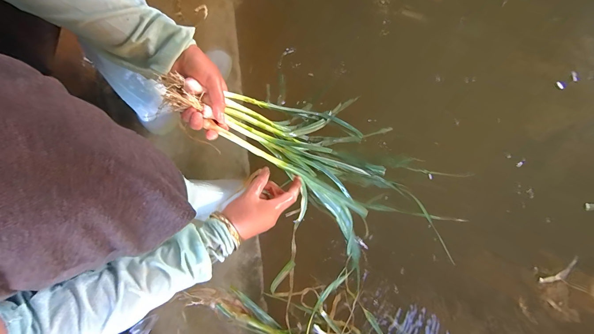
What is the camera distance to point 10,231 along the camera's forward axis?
12.6cm

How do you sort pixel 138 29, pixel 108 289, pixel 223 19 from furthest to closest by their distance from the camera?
1. pixel 223 19
2. pixel 138 29
3. pixel 108 289

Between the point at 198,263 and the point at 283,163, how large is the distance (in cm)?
18.4

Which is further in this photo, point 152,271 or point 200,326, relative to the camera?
point 200,326

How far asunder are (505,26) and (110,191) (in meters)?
1.23

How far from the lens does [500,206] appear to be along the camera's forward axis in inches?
21.35

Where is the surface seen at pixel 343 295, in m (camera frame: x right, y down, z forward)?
(0.086, 0.240, 0.497)

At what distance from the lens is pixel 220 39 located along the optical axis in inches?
25.05

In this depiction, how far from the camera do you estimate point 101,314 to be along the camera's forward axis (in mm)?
272

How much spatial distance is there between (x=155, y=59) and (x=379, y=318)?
1.798 feet

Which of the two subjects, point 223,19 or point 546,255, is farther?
point 223,19

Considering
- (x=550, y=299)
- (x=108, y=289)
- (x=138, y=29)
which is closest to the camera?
(x=108, y=289)

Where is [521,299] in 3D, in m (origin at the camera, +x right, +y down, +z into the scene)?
(0.430, 0.255, 0.511)

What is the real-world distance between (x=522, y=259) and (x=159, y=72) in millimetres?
714

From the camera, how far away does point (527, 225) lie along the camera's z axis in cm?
53.0

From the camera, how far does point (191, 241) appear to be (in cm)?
34.0

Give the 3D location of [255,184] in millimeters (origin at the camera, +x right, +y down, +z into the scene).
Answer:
(-63, 26, 403)

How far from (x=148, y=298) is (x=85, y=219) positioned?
0.19 meters

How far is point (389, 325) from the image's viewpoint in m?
0.49

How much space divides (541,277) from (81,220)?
71.5 centimetres

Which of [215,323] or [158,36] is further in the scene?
[215,323]

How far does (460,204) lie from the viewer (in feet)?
1.82

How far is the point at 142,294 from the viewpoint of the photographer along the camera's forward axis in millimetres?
300
